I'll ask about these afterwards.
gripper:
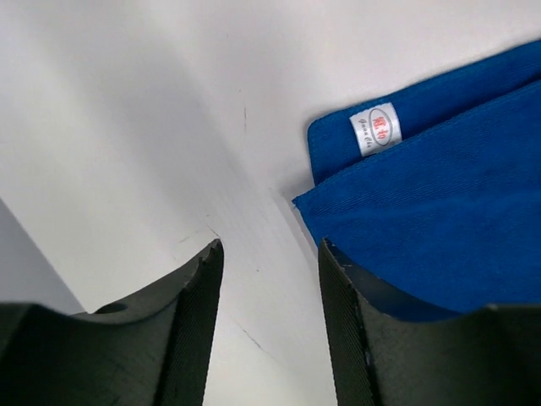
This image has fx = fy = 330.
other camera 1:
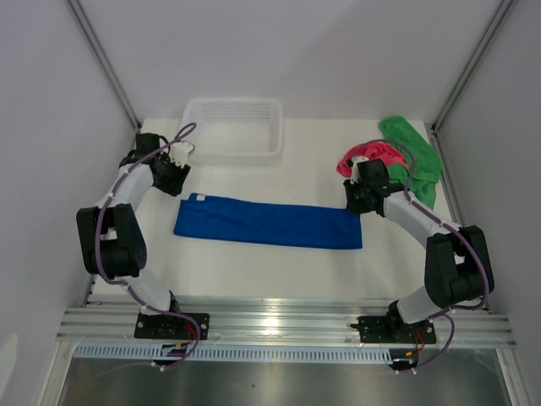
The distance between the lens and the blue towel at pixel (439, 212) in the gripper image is 21 cm.
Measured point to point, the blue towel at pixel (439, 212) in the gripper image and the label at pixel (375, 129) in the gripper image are 7 cm apart.
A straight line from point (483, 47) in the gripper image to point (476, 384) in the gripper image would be 21 cm long.
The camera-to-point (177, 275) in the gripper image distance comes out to 10 cm.
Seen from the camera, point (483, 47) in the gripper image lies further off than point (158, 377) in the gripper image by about 12 cm.
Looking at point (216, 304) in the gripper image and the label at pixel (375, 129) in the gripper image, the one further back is the label at pixel (375, 129) in the gripper image.
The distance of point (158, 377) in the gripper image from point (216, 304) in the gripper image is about 7 cm.
